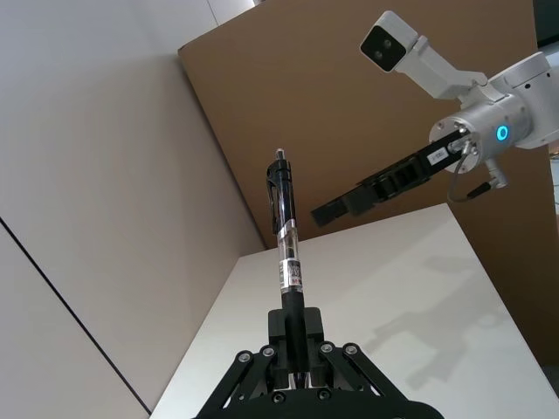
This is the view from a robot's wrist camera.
**Question:** If I'm looking through this camera, how far away is the point at [148, 207]?
**Answer:** 0.601 metres

**Question:** For this image, determine the depth of the point at [190, 265].
**Answer:** 0.667 metres

**Question:** between the point at [150, 393] and the point at [286, 82] which is further from camera
**Answer:** the point at [286, 82]

**Question:** Could you work out the distance between the point at [25, 60] and the point at [150, 393]?
**Answer:** 0.497 metres

**Question:** I want to know how far the point at [64, 193] is from the camera.
**Answer:** 0.460 metres

**Question:** Which is nearer to the camera, would you say: the point at [320, 103] or the point at [25, 60]?
**Answer:** the point at [25, 60]

